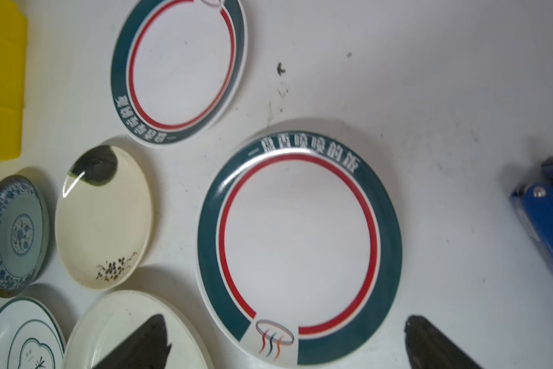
<question>Side of the ringed plate at pixel column 299, row 247 with respect to the end effector: left or right?</question>
<answer>Looks like right.</answer>
<question>0.051 metres forward along the gripper axis — would that still leave it short of the ringed plate at pixel column 299, row 247? Write 1 for yes and 0 for no.</question>
<answer>1</answer>
